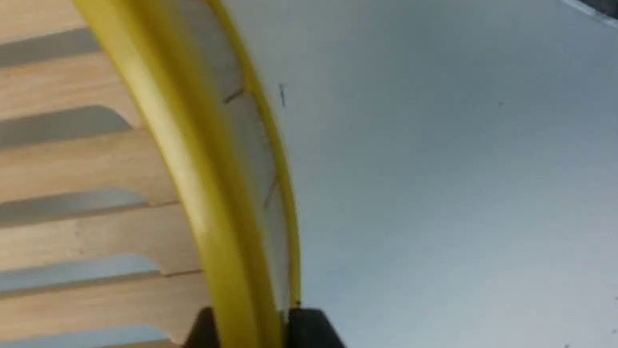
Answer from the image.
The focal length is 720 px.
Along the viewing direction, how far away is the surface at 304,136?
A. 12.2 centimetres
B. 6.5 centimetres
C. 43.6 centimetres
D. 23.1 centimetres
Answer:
D
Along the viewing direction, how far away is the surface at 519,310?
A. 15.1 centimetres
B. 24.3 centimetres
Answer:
B
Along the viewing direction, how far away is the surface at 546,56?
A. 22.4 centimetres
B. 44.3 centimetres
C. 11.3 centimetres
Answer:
A
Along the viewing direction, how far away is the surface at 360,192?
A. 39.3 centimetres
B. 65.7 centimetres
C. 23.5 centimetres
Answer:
C
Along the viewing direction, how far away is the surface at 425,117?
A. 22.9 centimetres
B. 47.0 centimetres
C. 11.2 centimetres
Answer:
A
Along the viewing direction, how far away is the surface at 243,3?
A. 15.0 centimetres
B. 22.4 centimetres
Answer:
B
